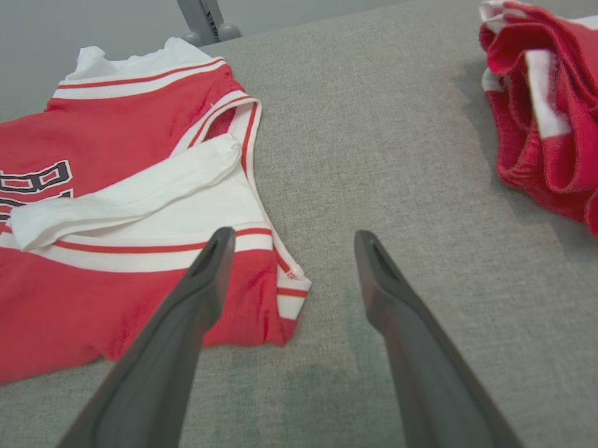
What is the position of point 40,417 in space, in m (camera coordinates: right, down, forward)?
(-0.127, 0.096, 0.142)

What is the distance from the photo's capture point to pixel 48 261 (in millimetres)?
156

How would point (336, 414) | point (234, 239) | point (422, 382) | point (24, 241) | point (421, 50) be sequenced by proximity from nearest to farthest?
point (422, 382) < point (234, 239) < point (336, 414) < point (24, 241) < point (421, 50)

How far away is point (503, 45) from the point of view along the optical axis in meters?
0.152

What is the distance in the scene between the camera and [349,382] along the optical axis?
0.132 metres

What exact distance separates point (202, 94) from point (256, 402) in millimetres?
207

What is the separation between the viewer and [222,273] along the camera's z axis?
3.59 inches

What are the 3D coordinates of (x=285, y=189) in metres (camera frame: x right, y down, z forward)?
(-0.008, -0.021, 0.182)

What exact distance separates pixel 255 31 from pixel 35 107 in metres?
0.389

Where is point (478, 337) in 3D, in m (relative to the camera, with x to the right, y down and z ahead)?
(0.079, 0.050, 0.133)

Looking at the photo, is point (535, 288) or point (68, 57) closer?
point (535, 288)

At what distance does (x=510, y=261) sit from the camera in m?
0.146

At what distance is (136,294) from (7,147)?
0.641ft

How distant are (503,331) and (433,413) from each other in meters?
0.100

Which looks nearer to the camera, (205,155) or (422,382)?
(422,382)

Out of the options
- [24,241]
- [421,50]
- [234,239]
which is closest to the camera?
[234,239]

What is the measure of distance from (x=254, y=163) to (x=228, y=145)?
19 mm

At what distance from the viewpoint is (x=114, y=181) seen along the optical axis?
7.76 inches

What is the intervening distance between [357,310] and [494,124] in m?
0.145

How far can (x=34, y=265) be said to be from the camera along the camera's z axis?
156 mm

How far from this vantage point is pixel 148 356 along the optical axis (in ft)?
0.209

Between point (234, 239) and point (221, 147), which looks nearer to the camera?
point (234, 239)

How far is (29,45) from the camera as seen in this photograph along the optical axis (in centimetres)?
52.0
